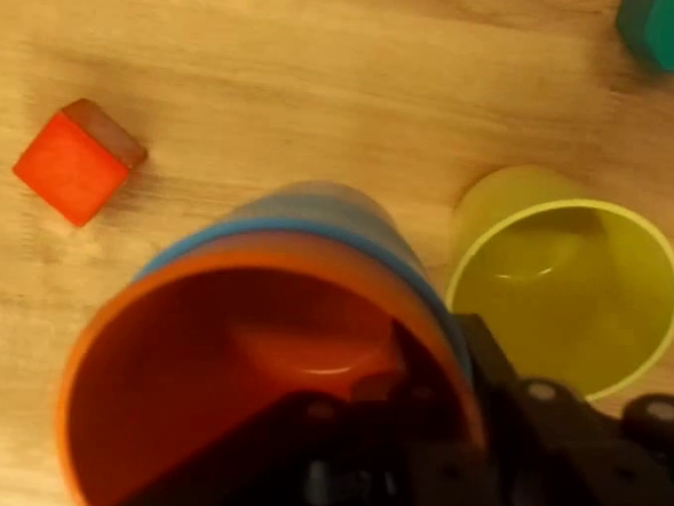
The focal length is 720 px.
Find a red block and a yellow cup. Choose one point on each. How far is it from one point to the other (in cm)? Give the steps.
Red block: at (75, 163), depth ≈ 29.8 cm
Yellow cup: at (566, 275), depth ≈ 31.4 cm
Gap across the image ≈ 21.3 cm
Depth gap = 31.4 - 29.8 = 1.6 cm
Straight-line distance = √(gap across the image² + depth gap²) = √(21.3² + 1.6²) = 21.4 cm
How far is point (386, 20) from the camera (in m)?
0.291
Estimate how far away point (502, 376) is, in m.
0.137
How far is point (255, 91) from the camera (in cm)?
30.7
